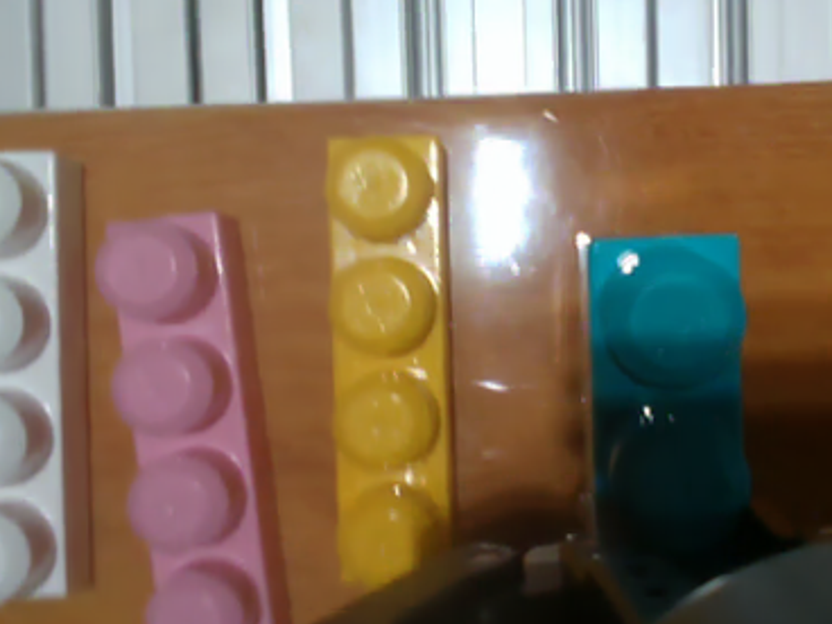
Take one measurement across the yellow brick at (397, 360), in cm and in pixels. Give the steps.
Real span ≈ 3.0 cm
Edge pixels: (335, 362), (446, 359)
Apparent span = √((446 - 335)² + (362 - 359)²) = 111 px
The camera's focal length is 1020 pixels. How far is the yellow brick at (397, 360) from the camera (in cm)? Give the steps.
Depth = focal length · real span / apparent span = 1020 · 3.0 / 111 = 27.6 cm
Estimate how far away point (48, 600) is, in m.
0.30
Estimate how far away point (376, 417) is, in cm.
26.2
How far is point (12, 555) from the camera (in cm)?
26.6
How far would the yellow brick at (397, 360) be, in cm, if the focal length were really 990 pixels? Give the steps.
Depth = focal length · real span / apparent span = 990 · 3.0 / 111 = 26.8 cm
